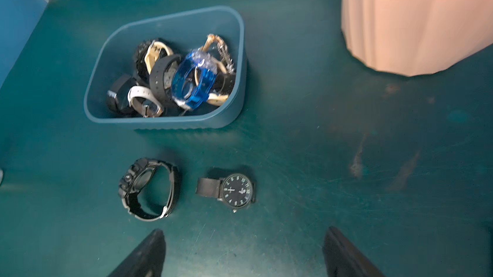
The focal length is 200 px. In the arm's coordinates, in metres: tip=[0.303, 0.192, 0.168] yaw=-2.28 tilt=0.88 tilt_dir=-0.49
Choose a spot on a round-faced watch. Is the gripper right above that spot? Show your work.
Round-faced watch: at (236, 190)
Spot straight below the gripper: (273, 230)
Gap right in the picture ≈ -0.041 m
Gap up in the picture ≈ 0.043 m
Picture right, in the arm's axes = (cos(yaw), sin(yaw)) = (cos(-2.28), sin(-2.28)) = (-0.651, -0.759)
Picture up, in the arm's axes = (-sin(yaw), cos(yaw)) = (0.759, -0.651)
Move = gap right × picture right + gap up × picture up = -0.041 × (-0.651, -0.759) + 0.043 × (0.759, -0.651) = (0.059, 0.003) m
New position = tip + move = (0.303, 0.192) + (0.059, 0.003) = (0.362, 0.195) m
Length of the move = √(0.059² + 0.003²) = 0.059 m
Lined up (within 0.02 m)? 0.059 ≥ 0.02, so no
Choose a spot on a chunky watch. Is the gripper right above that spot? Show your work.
Chunky watch: at (148, 189)
Spot straight below the gripper: (273, 230)
Gap right in the picture ≈ -0.182 m
Gap up in the picture ≈ 0.049 m
Picture right, in the arm's axes = (cos(yaw), sin(yaw)) = (cos(-2.28), sin(-2.28)) = (-0.651, -0.759)
Picture up, in the arm's axes = (-sin(yaw), cos(yaw)) = (0.759, -0.651)
Move = gap right × picture right + gap up × picture up = -0.182 × (-0.651, -0.759) + 0.049 × (0.759, -0.651) = (0.156, 0.106) m
New position = tip + move = (0.303, 0.192) + (0.156, 0.106) = (0.459, 0.298) m
Length of the move = √(0.156² + 0.106²) = 0.189 m
Lined up (within 0.02 m)? 0.189 ≥ 0.02, so no
